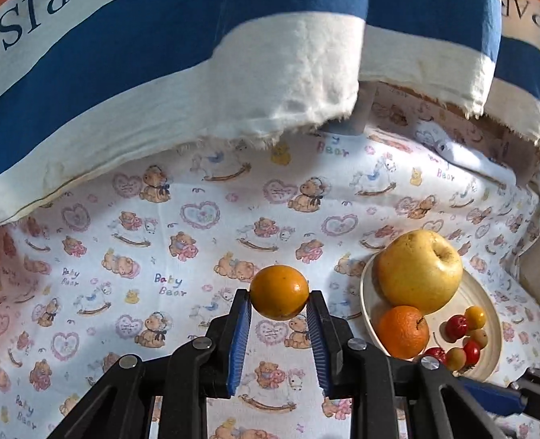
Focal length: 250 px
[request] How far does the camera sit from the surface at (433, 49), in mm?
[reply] Somewhere near 110 mm.
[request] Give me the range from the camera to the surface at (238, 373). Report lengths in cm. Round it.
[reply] I'd estimate 8 cm.
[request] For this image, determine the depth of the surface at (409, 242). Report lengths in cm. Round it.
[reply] Somewhere near 21 cm.
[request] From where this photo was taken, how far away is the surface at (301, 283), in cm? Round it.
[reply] Somewhere near 11 cm.
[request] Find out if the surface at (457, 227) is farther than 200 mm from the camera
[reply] yes
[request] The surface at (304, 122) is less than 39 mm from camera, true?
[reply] no
